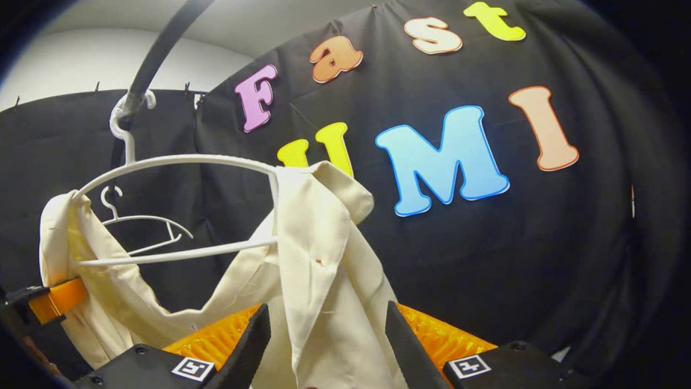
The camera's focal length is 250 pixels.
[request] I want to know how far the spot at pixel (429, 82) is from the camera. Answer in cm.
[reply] 65cm
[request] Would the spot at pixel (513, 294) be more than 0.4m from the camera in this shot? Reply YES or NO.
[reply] YES
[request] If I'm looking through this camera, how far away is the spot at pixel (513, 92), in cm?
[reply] 54cm
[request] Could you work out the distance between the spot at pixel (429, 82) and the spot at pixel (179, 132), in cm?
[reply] 119cm
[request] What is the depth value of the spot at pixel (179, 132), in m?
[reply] 1.00m
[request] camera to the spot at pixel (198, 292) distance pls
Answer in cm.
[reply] 92cm
